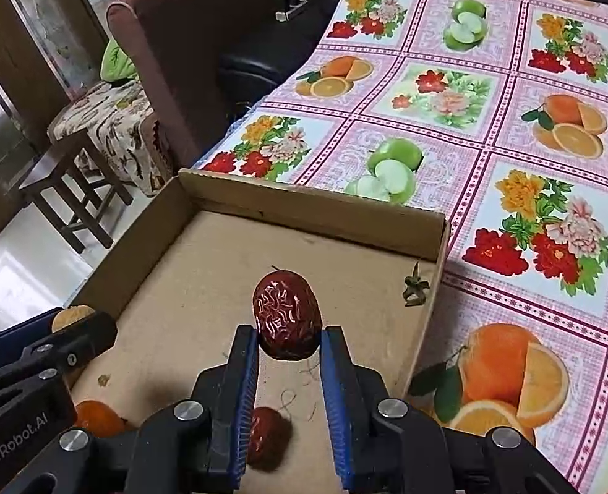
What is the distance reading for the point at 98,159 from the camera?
1.62 meters

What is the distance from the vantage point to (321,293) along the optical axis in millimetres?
223

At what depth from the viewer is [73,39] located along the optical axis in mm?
2334

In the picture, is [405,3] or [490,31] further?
[405,3]

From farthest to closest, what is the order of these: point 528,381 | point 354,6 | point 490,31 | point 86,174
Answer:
point 86,174
point 354,6
point 490,31
point 528,381

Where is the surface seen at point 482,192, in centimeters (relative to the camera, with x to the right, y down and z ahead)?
(12.4, -3.7, 24.2)

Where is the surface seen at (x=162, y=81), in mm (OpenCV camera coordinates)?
(-474, -560, 1142)

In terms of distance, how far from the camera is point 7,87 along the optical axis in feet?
6.53

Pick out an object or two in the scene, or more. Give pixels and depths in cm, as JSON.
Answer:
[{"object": "wrinkled red date", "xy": [286, 315], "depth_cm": 12.1}]

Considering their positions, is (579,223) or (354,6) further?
(354,6)

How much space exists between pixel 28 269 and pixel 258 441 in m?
2.33

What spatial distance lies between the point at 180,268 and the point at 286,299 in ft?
0.53

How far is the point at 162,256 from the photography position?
27.7cm

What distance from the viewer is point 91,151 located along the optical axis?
5.134 feet

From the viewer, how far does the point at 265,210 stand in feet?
0.85

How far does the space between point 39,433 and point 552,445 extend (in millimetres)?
206

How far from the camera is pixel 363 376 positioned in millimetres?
96

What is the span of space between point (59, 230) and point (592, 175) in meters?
1.93
